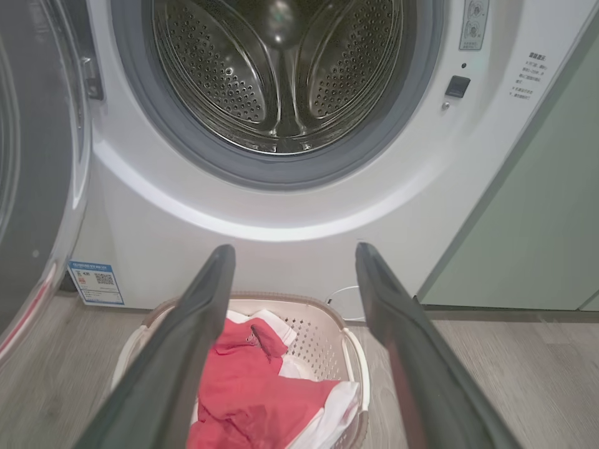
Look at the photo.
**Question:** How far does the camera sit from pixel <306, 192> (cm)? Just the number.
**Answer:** 44.4

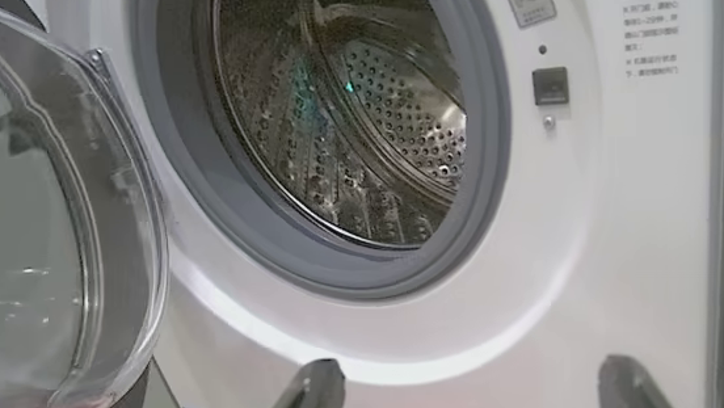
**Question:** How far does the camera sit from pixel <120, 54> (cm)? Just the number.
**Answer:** 62.3

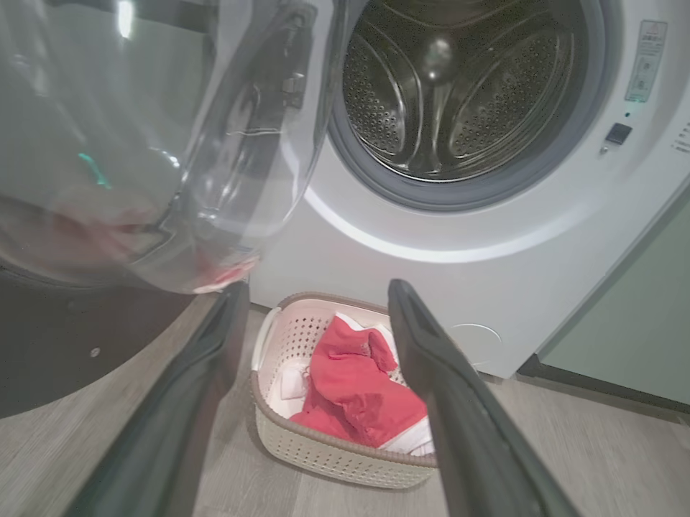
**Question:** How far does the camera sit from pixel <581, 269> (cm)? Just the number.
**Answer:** 53.1

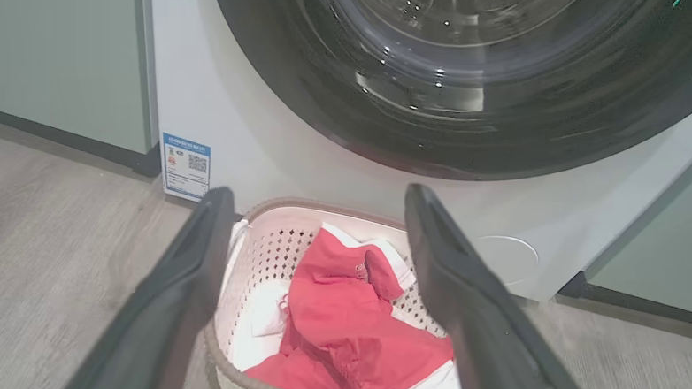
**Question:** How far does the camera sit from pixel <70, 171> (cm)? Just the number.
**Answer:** 70.0

